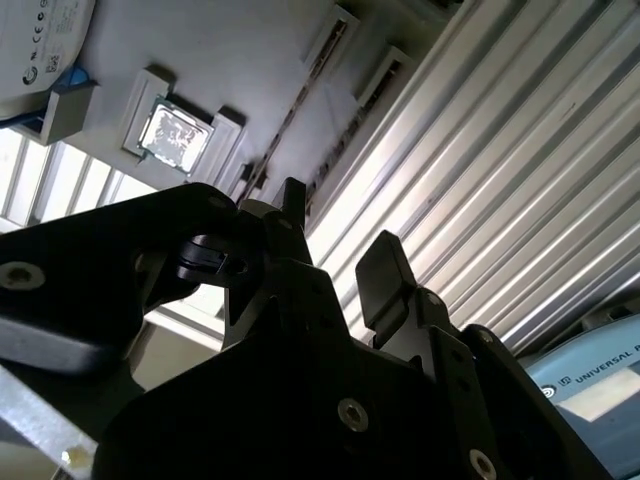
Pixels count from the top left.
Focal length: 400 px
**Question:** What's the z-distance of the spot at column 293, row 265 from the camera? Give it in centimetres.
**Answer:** 9.5 centimetres or so.

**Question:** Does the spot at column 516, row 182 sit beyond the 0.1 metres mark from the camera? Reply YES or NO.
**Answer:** YES

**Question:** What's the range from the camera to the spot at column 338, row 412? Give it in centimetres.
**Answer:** Depth: 6.2 centimetres.

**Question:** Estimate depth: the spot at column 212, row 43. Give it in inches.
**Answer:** The camera is 8.9 inches from the spot at column 212, row 43.

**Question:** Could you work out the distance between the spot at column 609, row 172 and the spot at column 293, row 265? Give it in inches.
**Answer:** About 10.8 inches apart.

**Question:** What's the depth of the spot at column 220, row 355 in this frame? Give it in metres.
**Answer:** Close to 0.074 metres.

